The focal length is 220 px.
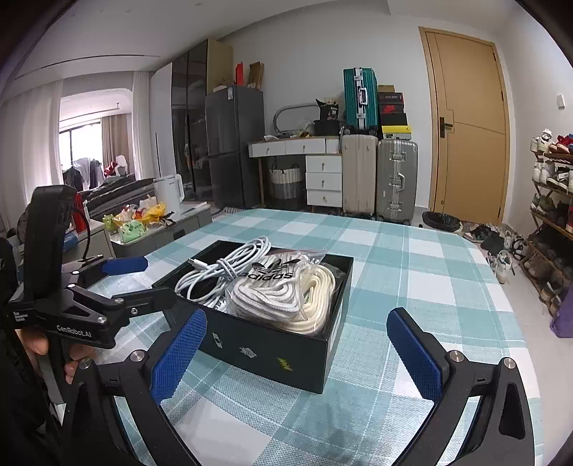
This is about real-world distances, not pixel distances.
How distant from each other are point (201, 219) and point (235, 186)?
4.263 ft

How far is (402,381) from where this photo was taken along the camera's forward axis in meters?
0.157

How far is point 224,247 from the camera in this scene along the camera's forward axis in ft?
0.902

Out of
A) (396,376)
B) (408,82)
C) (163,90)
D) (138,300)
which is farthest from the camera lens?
(163,90)

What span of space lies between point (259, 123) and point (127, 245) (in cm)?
210.6

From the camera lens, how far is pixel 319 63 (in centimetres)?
172.8

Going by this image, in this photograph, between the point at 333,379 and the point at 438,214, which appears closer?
the point at 333,379

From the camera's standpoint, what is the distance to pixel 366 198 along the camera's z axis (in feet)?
5.905

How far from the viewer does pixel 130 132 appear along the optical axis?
275.9cm

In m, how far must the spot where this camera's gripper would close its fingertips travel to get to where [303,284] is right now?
0.046

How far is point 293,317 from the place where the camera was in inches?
5.63

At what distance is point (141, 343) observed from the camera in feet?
0.644

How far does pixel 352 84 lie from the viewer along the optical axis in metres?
1.433

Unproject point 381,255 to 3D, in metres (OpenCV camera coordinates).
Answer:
(0.154, 0.012, 0.384)

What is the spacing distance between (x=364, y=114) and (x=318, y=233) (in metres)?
1.588

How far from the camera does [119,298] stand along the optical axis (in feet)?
0.384

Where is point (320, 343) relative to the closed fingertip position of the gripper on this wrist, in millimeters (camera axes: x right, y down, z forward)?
(14, 25, 4)

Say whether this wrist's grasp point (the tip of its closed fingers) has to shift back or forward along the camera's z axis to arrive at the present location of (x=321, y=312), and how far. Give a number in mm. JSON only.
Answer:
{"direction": "forward", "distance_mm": 28}

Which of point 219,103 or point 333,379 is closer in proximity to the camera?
point 333,379

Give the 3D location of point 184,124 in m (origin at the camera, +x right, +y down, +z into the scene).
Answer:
(-1.517, -1.657, 2.320)

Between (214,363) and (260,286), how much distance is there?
10.7 centimetres

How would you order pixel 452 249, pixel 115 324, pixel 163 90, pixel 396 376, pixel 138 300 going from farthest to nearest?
pixel 163 90, pixel 452 249, pixel 396 376, pixel 138 300, pixel 115 324

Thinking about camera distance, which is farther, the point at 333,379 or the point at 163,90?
the point at 163,90

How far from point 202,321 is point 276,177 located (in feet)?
6.940

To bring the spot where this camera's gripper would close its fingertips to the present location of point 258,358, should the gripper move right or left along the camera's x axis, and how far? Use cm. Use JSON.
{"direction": "left", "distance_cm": 3.3}

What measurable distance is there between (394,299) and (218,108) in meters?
2.559

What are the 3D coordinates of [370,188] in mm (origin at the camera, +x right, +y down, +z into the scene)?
(622, -508, 1749)
